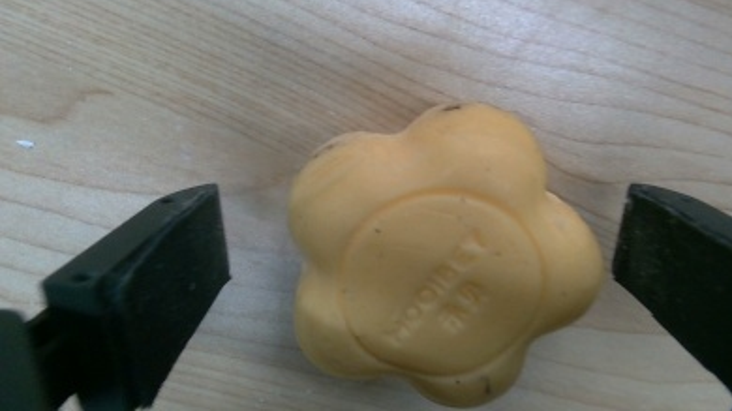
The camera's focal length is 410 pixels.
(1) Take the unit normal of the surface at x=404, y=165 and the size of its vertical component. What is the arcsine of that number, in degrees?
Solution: 48°
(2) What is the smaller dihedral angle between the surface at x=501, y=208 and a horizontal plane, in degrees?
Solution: 15°
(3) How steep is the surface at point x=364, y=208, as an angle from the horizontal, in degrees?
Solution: 19°
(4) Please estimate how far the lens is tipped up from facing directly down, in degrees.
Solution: 18°
